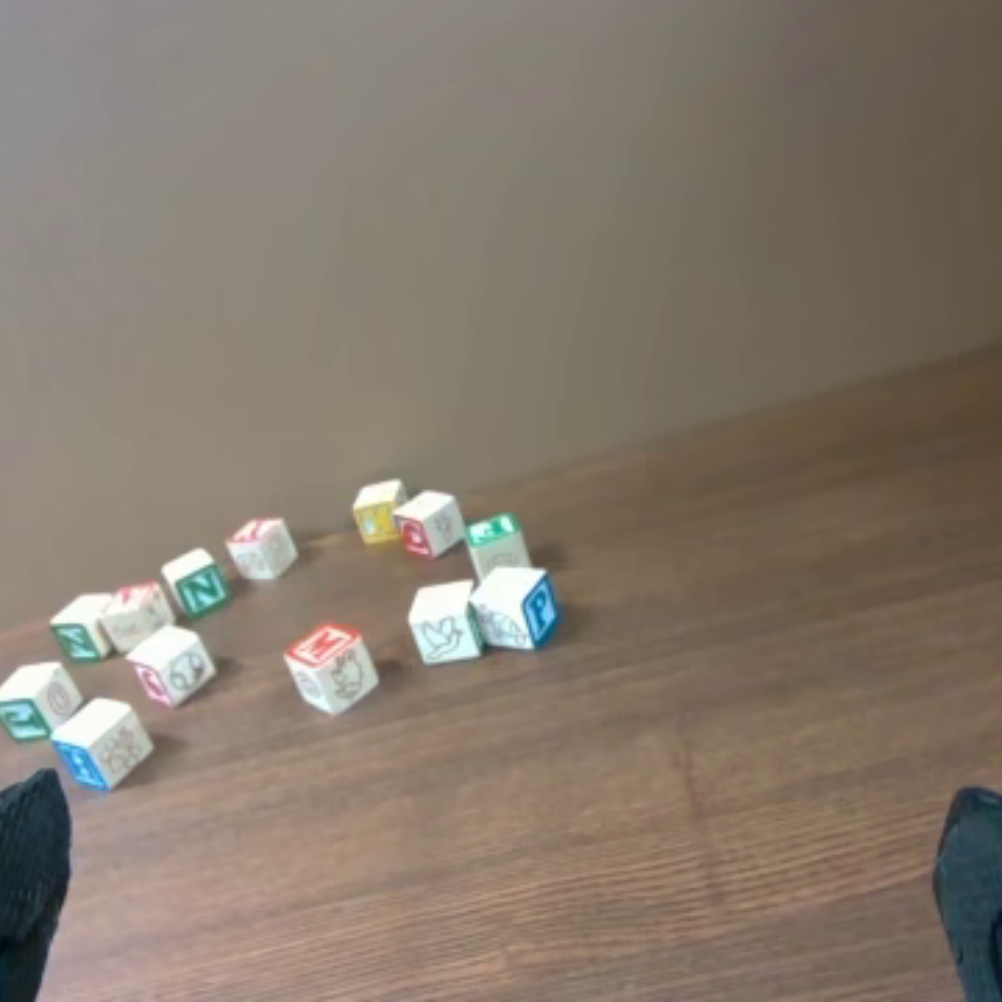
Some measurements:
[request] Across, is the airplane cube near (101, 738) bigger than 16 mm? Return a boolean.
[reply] True
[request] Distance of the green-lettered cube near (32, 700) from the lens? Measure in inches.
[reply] Approximately 19.2 in.
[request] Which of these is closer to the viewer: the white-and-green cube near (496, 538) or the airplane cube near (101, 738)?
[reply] The airplane cube.
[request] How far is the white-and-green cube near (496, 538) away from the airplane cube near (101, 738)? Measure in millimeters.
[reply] Approximately 223 mm.
